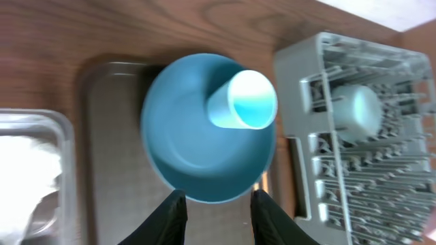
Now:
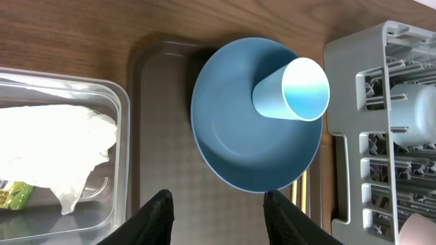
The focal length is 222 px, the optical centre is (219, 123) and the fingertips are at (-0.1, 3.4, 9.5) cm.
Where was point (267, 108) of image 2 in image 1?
[221, 119]
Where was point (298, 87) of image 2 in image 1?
[245, 98]
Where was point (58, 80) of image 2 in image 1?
out of view
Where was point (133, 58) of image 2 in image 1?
[78, 81]
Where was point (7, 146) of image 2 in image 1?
out of view
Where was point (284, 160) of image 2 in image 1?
[242, 167]
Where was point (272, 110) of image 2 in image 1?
[226, 121]
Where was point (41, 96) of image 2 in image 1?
out of view
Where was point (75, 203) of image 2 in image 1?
[20, 241]
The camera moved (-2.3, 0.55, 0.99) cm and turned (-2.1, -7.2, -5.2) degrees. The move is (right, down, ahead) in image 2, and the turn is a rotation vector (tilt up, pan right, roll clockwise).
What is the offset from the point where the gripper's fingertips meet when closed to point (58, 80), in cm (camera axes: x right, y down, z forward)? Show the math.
In image 1: out of view, so can't triangulate
Depth by eye ~ 16.5 cm
Right of the camera = (x - centre x) * depth / focal length = (58 - 219) * 16.5 / 222 = -12.0 cm
Down from the camera = (y - centre y) * depth / focal length = (80 - 123) * 16.5 / 222 = -3.2 cm
From the fingertips = (right, down, depth) - fingertips = (-12.0, -3.2, 16.5) - (-0.1, 3.4, 9.5) = (-11.9, -6.6, 7.0) cm
Between the fingers? no
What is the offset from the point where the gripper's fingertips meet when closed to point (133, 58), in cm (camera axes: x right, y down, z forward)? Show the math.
In image 1: (78, 81)
Lens distortion: small, but there's too little parallax to triangulate reliably
Depth by eye ~ 27.2 cm
Right of the camera ~ -10.7 cm
Down from the camera ~ -7.9 cm
From the fingertips = (right, down, depth) - fingertips = (-10.7, -7.9, 27.2) - (-0.1, 3.4, 9.5) = (-10.6, -11.3, 17.7) cm
Between the fingers? no
